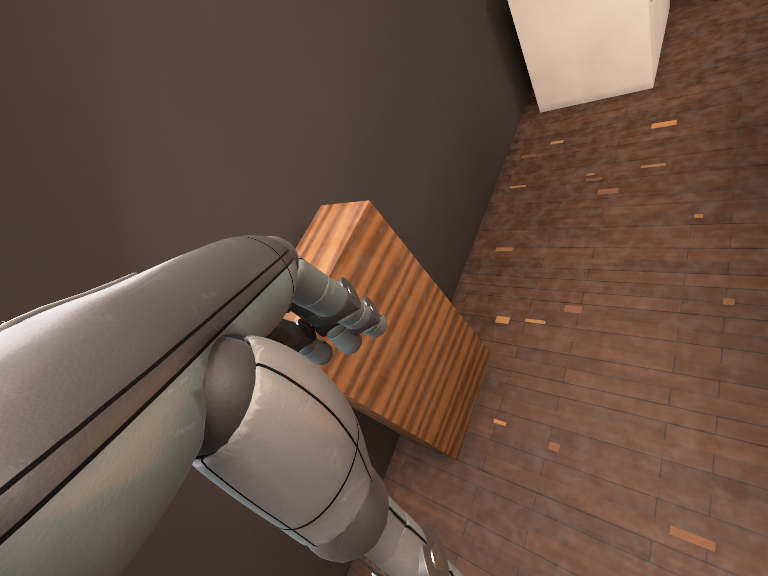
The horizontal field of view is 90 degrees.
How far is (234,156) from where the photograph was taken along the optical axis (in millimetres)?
887

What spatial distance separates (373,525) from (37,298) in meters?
0.80

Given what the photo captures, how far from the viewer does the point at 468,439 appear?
1322 millimetres

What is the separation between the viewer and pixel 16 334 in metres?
0.06

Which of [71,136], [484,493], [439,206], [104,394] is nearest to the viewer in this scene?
[104,394]

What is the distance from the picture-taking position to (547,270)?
151.5 centimetres

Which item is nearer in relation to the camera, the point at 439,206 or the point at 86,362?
the point at 86,362

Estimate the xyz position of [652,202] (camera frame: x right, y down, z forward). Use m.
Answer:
(1.008, -0.321, 1.436)

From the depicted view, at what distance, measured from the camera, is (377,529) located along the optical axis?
4.15 inches

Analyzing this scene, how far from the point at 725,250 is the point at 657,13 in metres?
1.18

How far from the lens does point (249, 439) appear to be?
81 millimetres

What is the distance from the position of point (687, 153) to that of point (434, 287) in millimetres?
1195

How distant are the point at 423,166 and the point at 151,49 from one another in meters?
0.93

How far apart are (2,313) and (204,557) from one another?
68.8 cm

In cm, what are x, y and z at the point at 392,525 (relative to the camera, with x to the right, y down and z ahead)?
(0.3, 7.3, 11.7)

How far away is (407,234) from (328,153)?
1.441 ft

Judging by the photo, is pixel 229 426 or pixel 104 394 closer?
pixel 104 394

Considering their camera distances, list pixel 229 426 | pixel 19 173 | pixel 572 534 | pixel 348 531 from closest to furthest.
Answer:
pixel 229 426 < pixel 348 531 < pixel 19 173 < pixel 572 534

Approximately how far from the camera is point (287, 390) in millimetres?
86

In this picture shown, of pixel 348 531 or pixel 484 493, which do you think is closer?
pixel 348 531

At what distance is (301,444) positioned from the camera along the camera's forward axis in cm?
8.6

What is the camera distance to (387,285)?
952mm

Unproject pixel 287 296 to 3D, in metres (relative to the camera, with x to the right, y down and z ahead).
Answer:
(-0.031, 0.003, 0.122)
